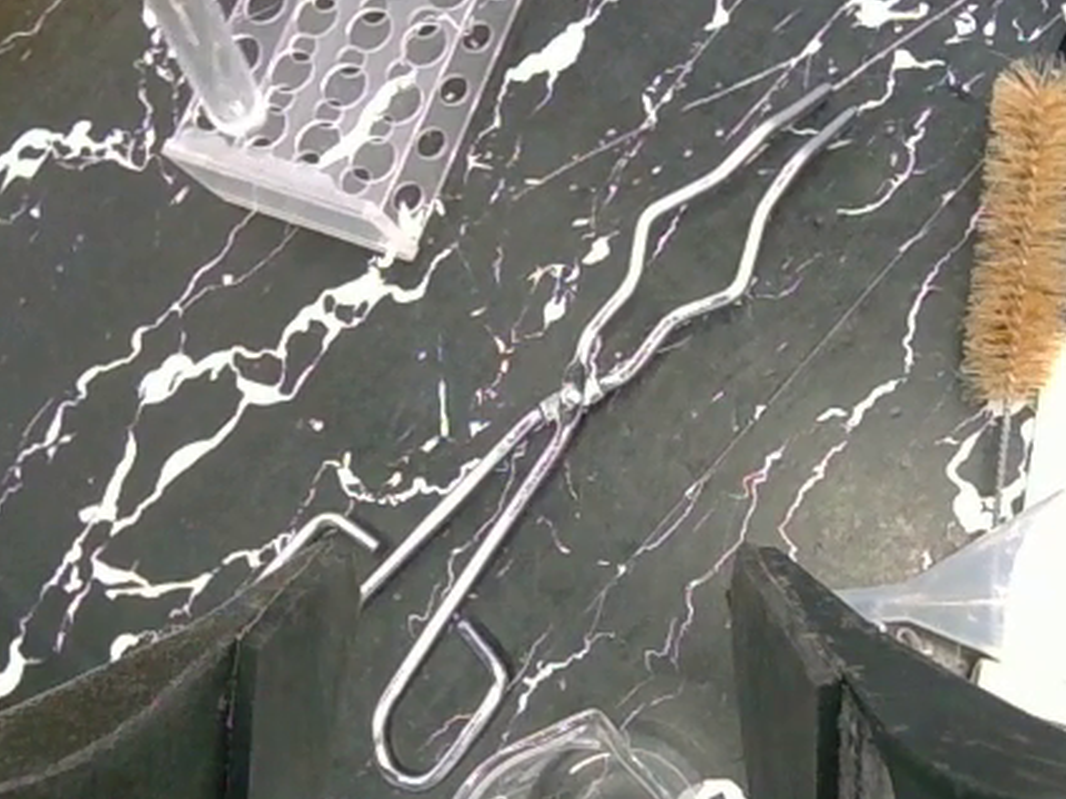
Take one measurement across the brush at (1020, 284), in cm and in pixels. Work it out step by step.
Physical span ≈ 11.6 cm
Opposite edges: (995, 494), (1048, 62)
Span in pixels = √((1048 - 995)² + (494 - 62)²) = 435 px
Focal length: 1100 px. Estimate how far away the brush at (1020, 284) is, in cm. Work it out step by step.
Distance = focal length · physical span / span in pixels = 1100 · 11.6 / 435 = 29.3 cm
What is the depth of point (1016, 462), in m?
0.293
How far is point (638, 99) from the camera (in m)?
0.338
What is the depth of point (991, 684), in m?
0.274
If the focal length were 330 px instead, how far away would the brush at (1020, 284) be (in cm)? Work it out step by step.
Distance = focal length · physical span / span in pixels = 330 · 11.6 / 435 = 8.8 cm
